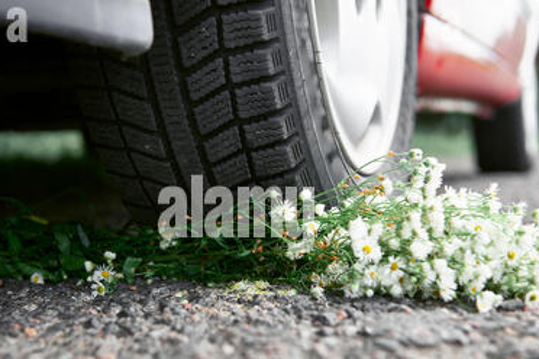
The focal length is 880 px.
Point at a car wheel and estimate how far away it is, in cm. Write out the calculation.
Position in the image: (510, 133)
Edge pixels: (490, 171), (536, 74)
Apparent size = √((536 - 490)² + (171 - 74)²) = 107 px
Physical size ≈ 34.0 cm
Depth = focal length × physical size / apparent size = 880 × 34.0 / 107 = 279.6 cm
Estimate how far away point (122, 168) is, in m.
1.410
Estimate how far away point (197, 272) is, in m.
1.399
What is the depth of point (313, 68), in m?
1.376
